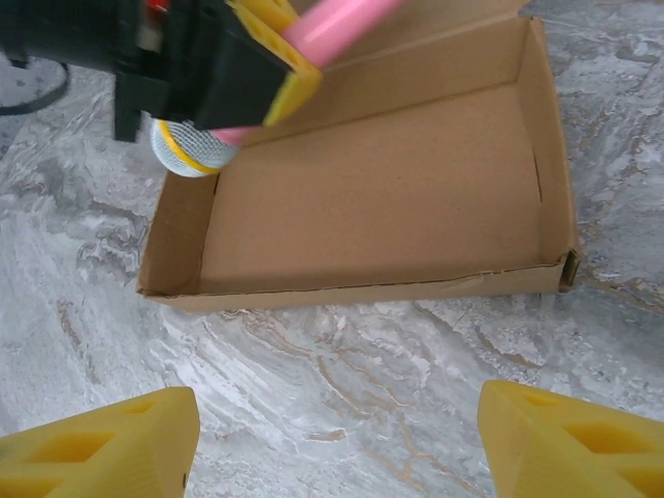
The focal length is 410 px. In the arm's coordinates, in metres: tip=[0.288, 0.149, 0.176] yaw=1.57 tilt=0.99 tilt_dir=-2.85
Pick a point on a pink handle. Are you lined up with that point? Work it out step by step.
Pink handle: at (333, 25)
Spot straight below the gripper: (455, 434)
Offset right in the picture: about -0.011 m
Offset up in the picture: about 0.188 m
Picture right, in the arm's axes = (cos(yaw), sin(yaw)) = (cos(1.57), sin(1.57)) = (0.001, 1.000)
Picture up, in the arm's axes = (-sin(yaw), cos(yaw)) = (-1.000, 0.001)
Move = offset right * picture right + offset up * picture up = -0.011 * (0.001, 1.000) + 0.188 * (-1.000, 0.001) = (-0.188, -0.011) m
Goal = tip + move = (0.288, 0.149) + (-0.188, -0.011) = (0.100, 0.138) m
Distance to move = sqrt((-0.188)^2 + (-0.011)^2) = 0.188 m
Lined up (within 0.02 m)? 0.188 >= 0.02, so no
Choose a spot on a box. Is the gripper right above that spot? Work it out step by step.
Box: at (416, 184)
Spot straight below the gripper: (455, 434)
Offset right in the picture: about -0.001 m
Offset up in the picture: about 0.167 m
Picture right, in the arm's axes = (cos(yaw), sin(yaw)) = (cos(1.57), sin(1.57)) = (0.001, 1.000)
Picture up, in the arm's axes = (-sin(yaw), cos(yaw)) = (-1.000, 0.001)
Move = offset right * picture right + offset up * picture up = -0.001 * (0.001, 1.000) + 0.167 * (-1.000, 0.001) = (-0.167, -0.001) m
Goal = tip + move = (0.288, 0.149) + (-0.167, -0.001) = (0.121, 0.148) m
Distance to move = sqrt((-0.167)^2 + (-0.001)^2) = 0.167 m
Lined up (within 0.02 m)? 0.167 >= 0.02, so no
